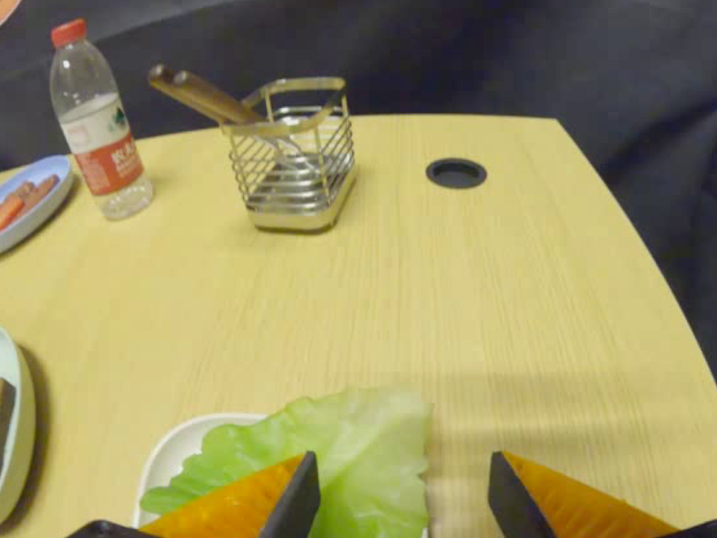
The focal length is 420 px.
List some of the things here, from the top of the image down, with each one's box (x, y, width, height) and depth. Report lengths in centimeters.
plastic water bottle: [49, 18, 104, 202], 23.9 cm
wooden handled utensil: [171, 70, 89, 53], 20.8 cm

